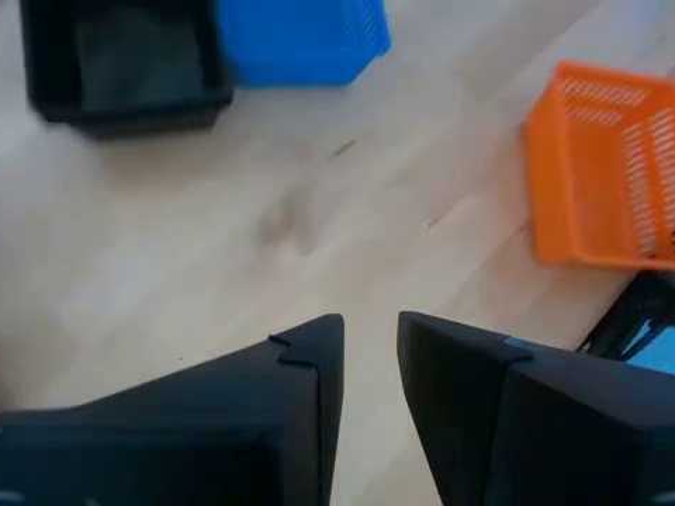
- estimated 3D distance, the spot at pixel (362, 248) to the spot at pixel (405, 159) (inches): 3.4
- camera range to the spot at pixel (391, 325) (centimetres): 33.6
